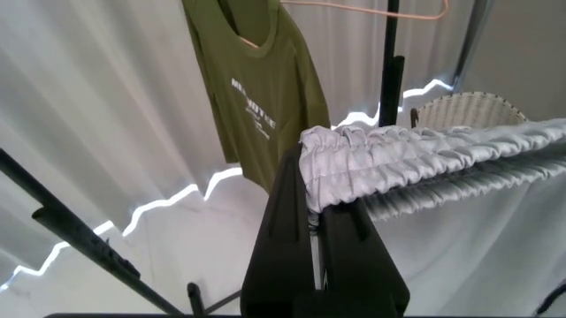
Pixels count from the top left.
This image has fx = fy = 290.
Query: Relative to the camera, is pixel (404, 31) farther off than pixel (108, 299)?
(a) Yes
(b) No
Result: a
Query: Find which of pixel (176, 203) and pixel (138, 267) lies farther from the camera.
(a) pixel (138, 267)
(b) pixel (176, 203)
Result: b
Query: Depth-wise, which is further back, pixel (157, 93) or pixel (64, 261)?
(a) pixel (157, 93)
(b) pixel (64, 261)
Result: b
